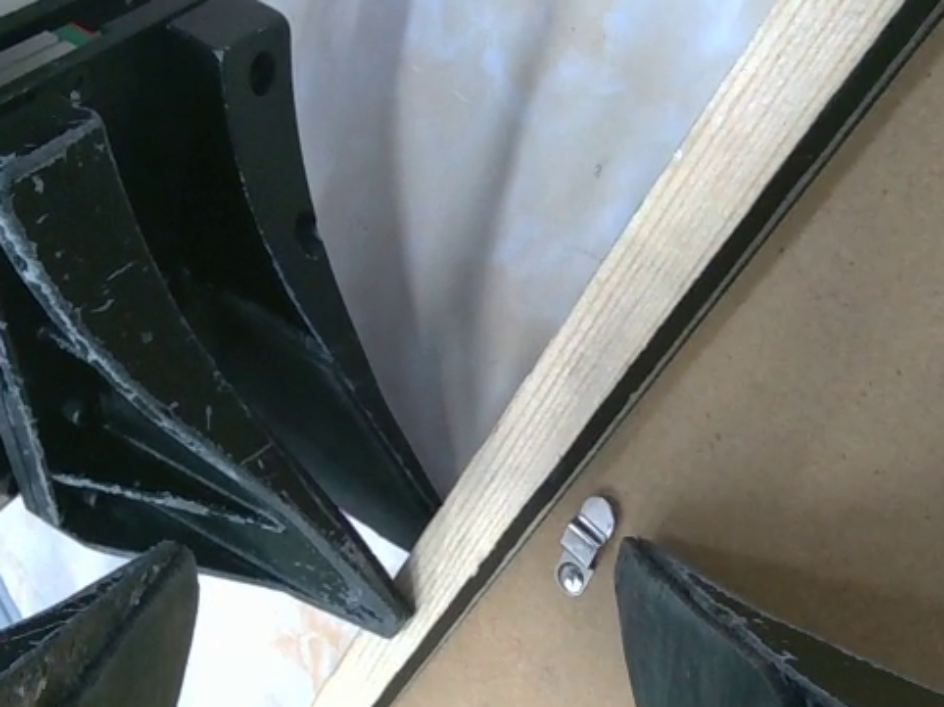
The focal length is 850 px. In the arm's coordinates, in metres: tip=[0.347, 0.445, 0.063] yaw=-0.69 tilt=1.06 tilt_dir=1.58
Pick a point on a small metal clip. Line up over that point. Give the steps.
Small metal clip: at (586, 533)
Where the gripper would land: (509, 533)
Error right in the image ≈ 0.016 m
Error up in the image ≈ 0.003 m
Image right, in the arm's axes = (cos(yaw), sin(yaw)) = (cos(-0.69), sin(-0.69)) = (0.771, -0.637)
Image up, in the arm's axes = (-sin(yaw), cos(yaw)) = (0.637, 0.771)
Move = error right × image right + error up × image up = 0.016 × (0.771, -0.637) + 0.003 × (0.637, 0.771) = (0.014, -0.008) m
Target = tip + move = (0.347, 0.445) + (0.014, -0.008) = (0.361, 0.437) m
Length of the move = √(0.014² + (-0.008)²) = 0.016 m
Lined up before the move (within 0.02 m)? 0.016 < 0.02, so yes
